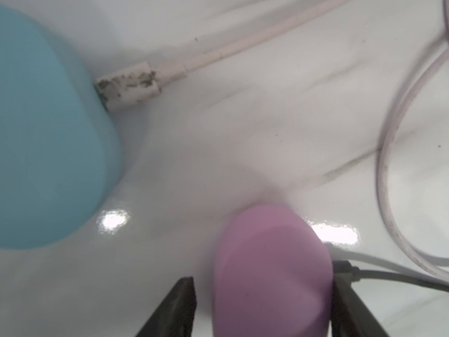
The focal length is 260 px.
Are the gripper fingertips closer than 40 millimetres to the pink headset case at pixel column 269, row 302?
Yes

